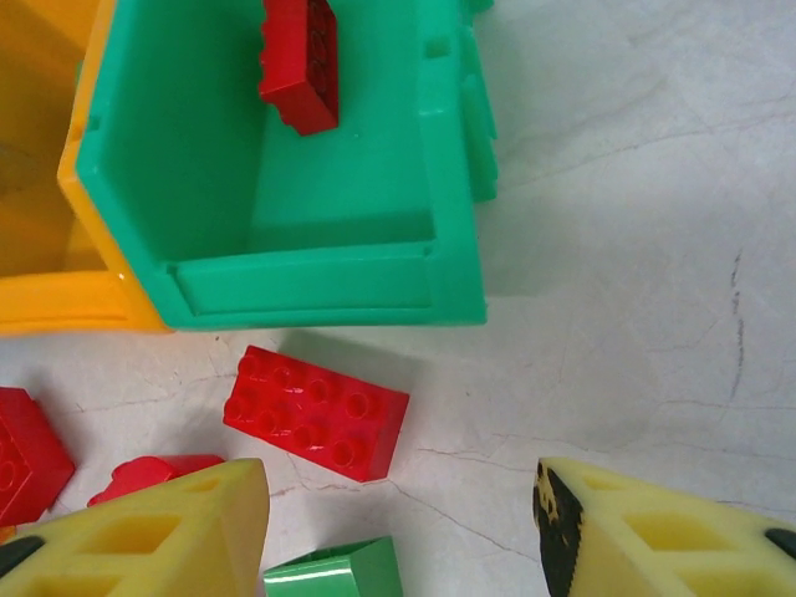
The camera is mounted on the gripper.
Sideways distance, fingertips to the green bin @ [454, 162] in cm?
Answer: 1.4 to the right
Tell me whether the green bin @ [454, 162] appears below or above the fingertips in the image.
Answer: above
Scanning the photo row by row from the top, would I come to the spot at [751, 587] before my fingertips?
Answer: no
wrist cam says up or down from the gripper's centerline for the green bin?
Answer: up
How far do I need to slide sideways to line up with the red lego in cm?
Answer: 3.8 to the left
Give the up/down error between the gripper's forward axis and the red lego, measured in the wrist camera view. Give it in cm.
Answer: 7.2 up
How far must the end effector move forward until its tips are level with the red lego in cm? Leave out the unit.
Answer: 14.9
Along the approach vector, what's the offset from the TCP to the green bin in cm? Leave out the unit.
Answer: 5.5
